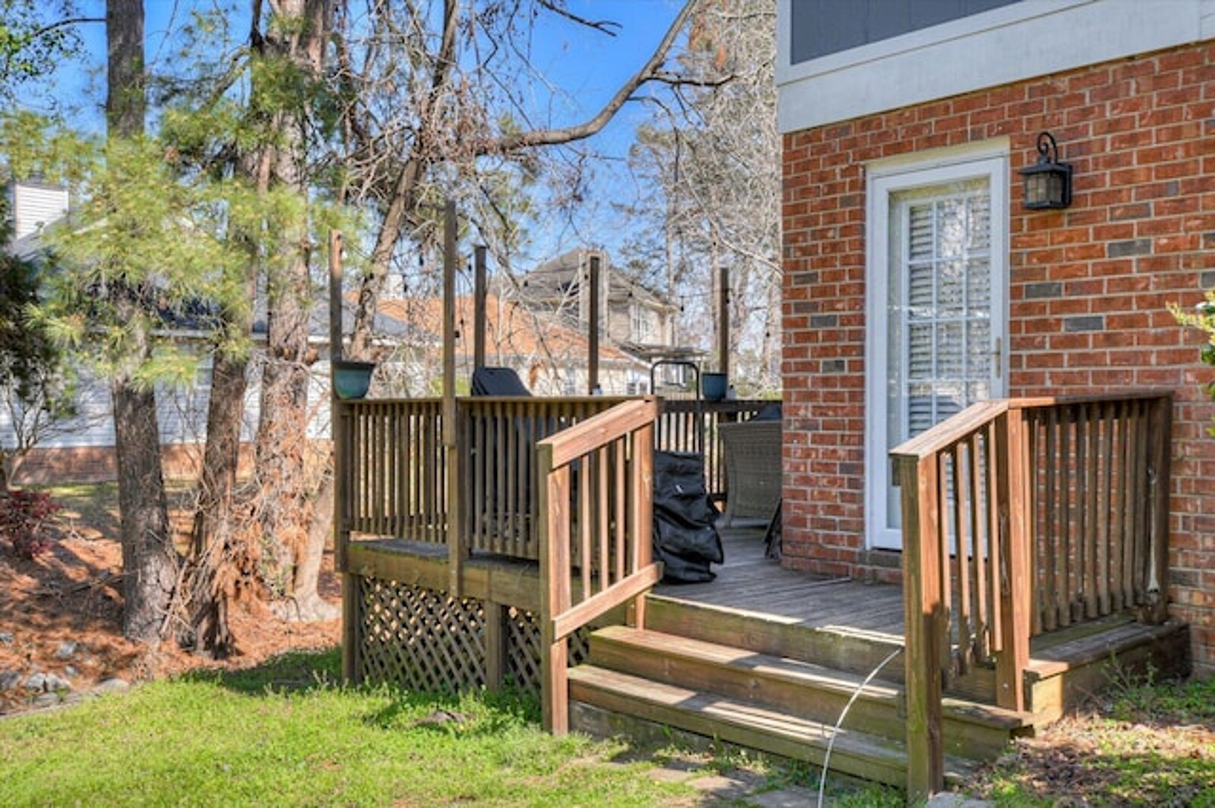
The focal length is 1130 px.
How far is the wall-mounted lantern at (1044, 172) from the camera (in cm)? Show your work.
Edge pixels: (1044, 130), (1047, 210)
True size ≈ 36.2 cm
Size in the image = sqrt((1047 - 1044)^2 + (210 - 130)^2) = 80 px
Distance = focal length * true size / size in the image = 1130 * 36.2 / 80 = 511.3 cm
